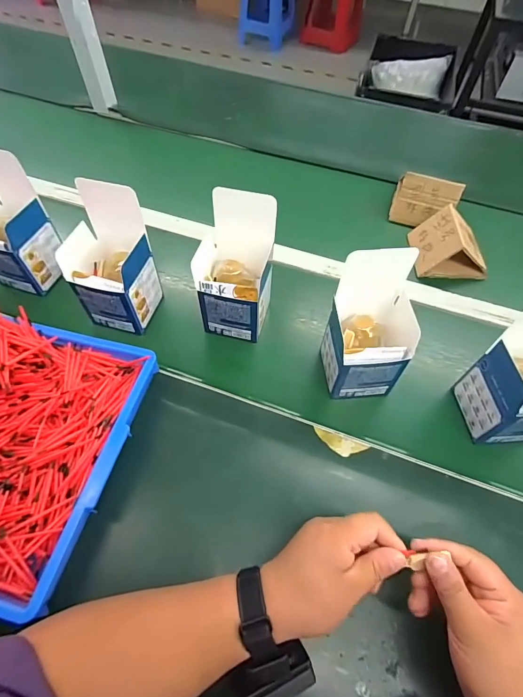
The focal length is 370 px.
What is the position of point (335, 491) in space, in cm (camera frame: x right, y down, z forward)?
(8.6, 16.6, 43.1)

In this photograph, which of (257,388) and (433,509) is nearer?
(433,509)

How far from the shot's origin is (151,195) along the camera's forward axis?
1043 mm

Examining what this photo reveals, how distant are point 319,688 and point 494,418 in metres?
0.324

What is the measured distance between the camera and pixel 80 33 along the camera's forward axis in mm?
741

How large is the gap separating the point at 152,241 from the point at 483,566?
0.655m

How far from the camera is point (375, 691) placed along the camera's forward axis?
334mm

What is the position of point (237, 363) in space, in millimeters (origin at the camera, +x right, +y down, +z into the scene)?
(-38, 24, 592)

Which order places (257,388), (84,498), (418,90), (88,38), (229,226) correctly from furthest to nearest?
(418,90)
(88,38)
(257,388)
(229,226)
(84,498)

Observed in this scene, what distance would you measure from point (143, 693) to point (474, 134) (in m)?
1.148

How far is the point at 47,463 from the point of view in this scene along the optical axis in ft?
1.362

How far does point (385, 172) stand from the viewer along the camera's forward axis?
34.81 inches

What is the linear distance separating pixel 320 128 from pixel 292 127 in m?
0.071

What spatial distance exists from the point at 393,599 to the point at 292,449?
0.590 ft

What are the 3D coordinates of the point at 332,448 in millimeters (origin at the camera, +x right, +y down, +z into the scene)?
(87, 123, 455)

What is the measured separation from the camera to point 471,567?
315mm

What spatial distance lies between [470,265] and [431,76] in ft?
6.824

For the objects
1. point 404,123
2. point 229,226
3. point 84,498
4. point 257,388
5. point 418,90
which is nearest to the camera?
point 84,498

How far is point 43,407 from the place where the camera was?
1.420 ft

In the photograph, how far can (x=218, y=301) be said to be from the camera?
0.482m

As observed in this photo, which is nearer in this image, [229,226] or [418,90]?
[229,226]

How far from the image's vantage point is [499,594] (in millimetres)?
297

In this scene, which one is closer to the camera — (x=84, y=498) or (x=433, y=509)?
(x=84, y=498)
